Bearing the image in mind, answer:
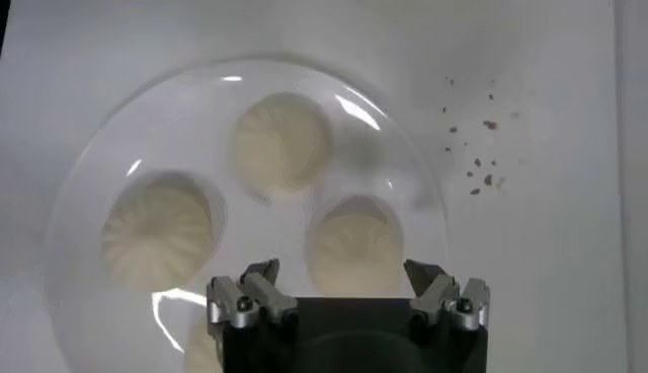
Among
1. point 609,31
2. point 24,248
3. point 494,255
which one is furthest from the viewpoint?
point 609,31

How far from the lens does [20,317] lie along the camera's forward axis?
0.26 metres

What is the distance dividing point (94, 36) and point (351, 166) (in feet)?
0.83

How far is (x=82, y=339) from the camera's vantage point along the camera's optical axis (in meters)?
0.26

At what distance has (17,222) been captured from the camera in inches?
10.59

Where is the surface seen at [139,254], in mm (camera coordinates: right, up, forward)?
(-130, -44, 229)

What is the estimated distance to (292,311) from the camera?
0.15 meters

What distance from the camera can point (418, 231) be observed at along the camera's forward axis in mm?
310

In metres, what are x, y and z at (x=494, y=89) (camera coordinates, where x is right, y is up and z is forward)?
(0.172, 0.104, 0.344)

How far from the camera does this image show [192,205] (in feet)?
0.87

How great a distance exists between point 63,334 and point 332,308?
0.24 metres

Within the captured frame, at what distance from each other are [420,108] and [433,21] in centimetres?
9.4

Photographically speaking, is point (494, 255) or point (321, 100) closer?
point (321, 100)

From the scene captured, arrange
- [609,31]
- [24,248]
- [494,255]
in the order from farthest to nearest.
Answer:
[609,31], [494,255], [24,248]

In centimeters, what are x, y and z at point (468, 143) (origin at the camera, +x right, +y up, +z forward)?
(14.0, 4.7, 33.5)

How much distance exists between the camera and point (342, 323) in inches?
5.81

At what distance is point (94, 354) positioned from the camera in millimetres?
265

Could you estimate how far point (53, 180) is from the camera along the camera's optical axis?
276 mm

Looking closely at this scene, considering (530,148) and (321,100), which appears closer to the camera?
(321,100)

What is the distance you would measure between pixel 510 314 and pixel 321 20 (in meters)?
0.34

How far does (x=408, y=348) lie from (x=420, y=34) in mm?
308

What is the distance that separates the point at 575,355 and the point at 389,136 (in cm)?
28.6

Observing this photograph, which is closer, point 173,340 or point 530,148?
point 173,340
